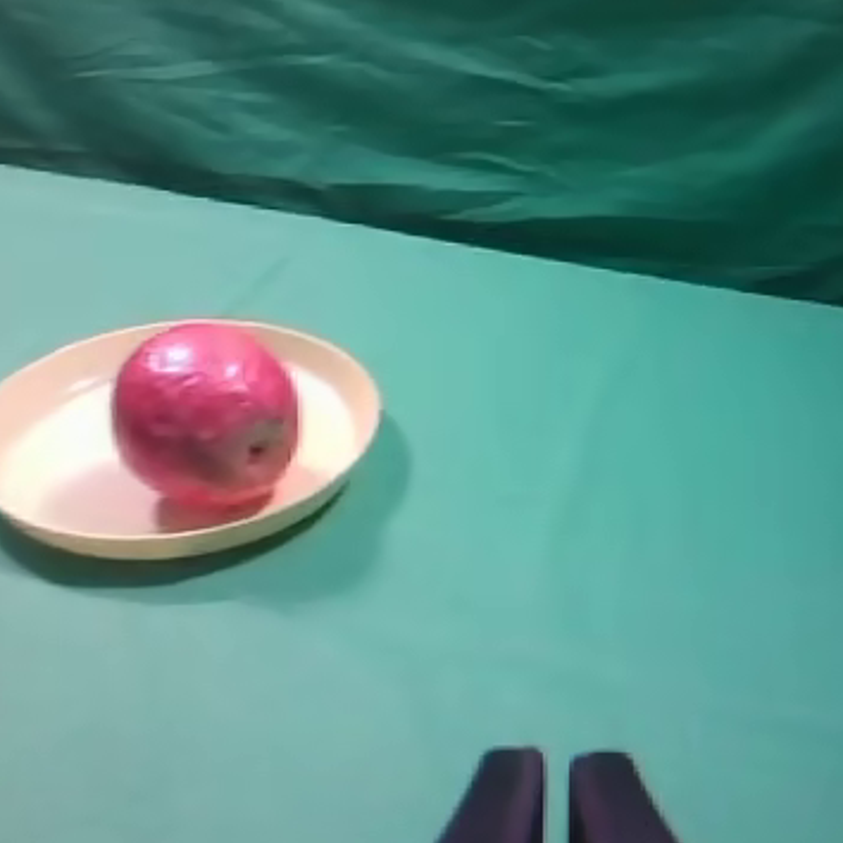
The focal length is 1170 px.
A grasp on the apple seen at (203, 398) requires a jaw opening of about 7.5 centimetres.
